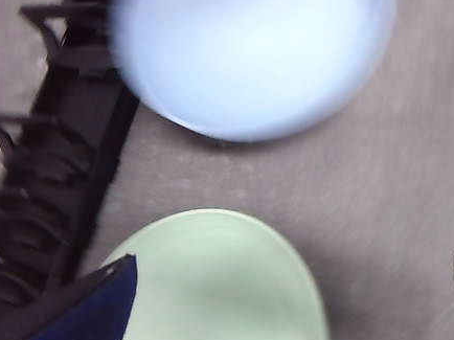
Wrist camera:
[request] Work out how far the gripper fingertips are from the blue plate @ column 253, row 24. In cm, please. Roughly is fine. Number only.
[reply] 35
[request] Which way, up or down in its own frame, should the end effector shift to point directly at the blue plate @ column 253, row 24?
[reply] up
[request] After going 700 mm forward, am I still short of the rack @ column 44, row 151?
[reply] no
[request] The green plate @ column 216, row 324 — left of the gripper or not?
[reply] yes
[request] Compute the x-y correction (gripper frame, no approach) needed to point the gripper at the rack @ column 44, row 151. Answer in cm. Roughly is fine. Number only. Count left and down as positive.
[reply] [+23, +6]
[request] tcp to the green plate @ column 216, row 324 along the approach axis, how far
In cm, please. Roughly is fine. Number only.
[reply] 18
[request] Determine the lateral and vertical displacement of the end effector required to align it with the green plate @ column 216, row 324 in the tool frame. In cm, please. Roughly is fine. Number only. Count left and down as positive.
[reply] [+6, +16]
